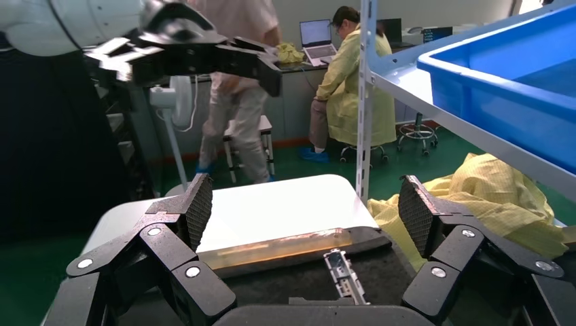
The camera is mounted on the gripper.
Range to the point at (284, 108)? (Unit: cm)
~254.9 centimetres
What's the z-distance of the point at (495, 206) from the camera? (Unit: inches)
~20.9 inches
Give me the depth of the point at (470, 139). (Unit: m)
~0.324 metres
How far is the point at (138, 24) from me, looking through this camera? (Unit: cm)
~48.9 centimetres
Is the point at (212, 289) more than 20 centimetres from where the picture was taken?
nope
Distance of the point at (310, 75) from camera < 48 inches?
nope
